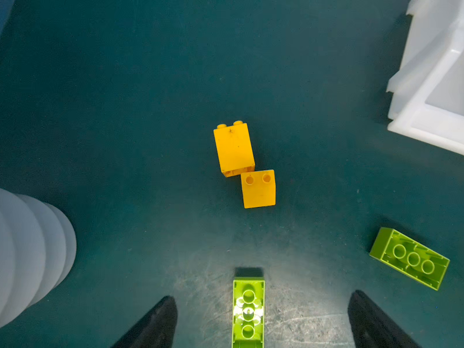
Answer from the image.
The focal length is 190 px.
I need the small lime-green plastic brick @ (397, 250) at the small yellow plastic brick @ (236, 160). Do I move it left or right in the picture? left
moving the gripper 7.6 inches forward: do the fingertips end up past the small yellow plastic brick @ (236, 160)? yes
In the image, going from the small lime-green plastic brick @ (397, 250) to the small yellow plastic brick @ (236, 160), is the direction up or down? up
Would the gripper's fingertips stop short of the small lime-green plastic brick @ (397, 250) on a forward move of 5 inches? no
